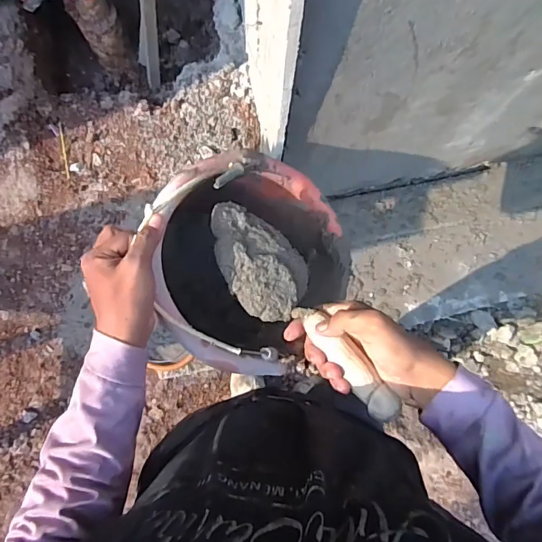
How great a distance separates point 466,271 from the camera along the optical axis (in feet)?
4.974

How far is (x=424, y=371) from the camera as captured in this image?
16.47 inches

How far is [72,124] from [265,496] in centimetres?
162.5

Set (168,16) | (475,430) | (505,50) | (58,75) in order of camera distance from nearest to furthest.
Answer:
(475,430) → (505,50) → (58,75) → (168,16)

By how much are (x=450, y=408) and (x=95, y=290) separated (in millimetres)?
346

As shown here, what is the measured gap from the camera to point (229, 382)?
1.476 metres

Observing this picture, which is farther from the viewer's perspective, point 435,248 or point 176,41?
point 176,41

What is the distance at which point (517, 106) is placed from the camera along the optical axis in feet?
3.610

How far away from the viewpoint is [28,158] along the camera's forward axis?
154.7 cm

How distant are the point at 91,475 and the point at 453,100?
0.965 meters

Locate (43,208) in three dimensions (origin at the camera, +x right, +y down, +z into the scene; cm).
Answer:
(-78.1, -21.3, 151.7)

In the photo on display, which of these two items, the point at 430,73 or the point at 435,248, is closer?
the point at 430,73

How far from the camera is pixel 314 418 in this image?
0.433 metres

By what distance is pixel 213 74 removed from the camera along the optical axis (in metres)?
1.642

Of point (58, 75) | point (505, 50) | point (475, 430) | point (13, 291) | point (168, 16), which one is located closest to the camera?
point (475, 430)

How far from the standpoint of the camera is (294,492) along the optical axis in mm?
342

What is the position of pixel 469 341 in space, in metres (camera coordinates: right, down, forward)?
(0.670, 0.238, 1.573)

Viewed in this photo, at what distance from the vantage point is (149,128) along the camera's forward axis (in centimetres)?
158.6

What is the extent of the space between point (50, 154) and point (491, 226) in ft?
4.978

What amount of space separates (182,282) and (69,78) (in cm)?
169.0

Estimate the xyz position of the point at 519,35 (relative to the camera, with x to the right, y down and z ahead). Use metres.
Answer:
(0.415, -0.396, 0.777)

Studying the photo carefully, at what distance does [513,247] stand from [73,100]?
1.611 meters

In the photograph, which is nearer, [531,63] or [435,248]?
[531,63]
